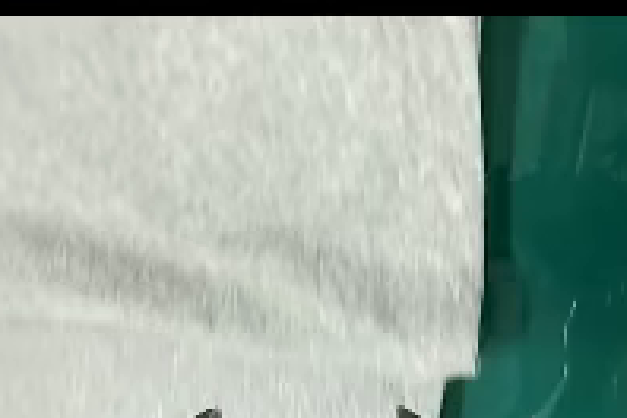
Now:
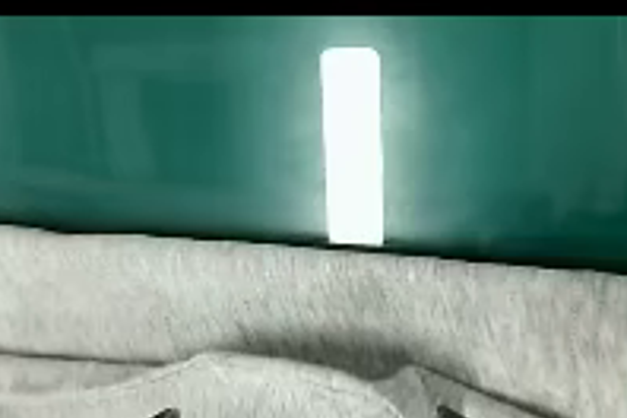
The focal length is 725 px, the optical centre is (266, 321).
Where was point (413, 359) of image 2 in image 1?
moved
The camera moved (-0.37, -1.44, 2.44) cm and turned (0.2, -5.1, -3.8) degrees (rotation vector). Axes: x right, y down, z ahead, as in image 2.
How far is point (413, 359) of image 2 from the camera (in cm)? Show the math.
Match in image 1: it moved, so can't triangulate
Estimated depth ≈ 23.7 cm
